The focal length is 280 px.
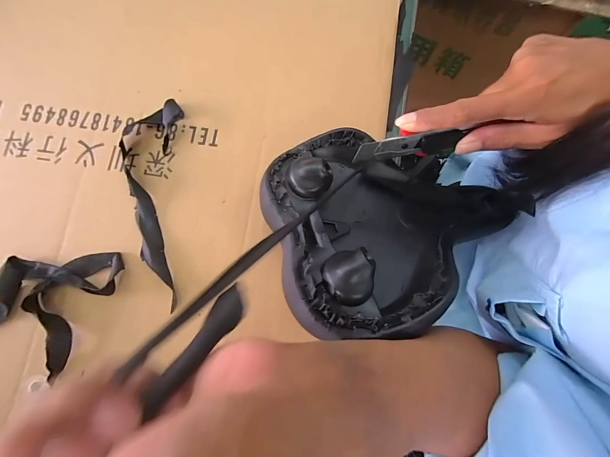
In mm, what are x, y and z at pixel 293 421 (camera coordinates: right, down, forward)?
(-3, 57, 82)

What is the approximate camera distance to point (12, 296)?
0.832ft

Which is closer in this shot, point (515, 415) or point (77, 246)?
point (515, 415)

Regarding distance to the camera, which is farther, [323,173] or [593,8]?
[593,8]

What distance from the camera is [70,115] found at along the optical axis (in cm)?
29.3

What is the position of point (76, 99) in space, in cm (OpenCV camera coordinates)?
(-24.5, -13.9, 29.8)

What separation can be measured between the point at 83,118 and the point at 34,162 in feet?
0.22

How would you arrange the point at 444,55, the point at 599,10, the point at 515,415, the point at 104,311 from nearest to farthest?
the point at 515,415 → the point at 104,311 → the point at 599,10 → the point at 444,55

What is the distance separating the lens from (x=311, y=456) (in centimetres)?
7.7

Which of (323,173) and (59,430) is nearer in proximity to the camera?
(59,430)

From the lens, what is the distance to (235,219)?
281mm

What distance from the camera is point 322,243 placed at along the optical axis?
20.1cm

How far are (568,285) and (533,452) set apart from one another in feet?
0.29

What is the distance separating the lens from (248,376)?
0.09m

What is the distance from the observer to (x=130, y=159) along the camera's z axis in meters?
0.28

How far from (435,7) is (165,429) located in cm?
96.9

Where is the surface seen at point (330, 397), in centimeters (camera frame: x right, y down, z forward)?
(0.9, 5.8, 9.5)

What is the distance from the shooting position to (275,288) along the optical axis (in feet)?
0.80

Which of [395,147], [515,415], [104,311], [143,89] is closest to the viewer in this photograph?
[515,415]

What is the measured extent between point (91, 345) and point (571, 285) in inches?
14.14

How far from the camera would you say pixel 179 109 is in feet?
0.92

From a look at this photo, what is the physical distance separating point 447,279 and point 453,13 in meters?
0.86

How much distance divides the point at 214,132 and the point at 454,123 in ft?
0.73
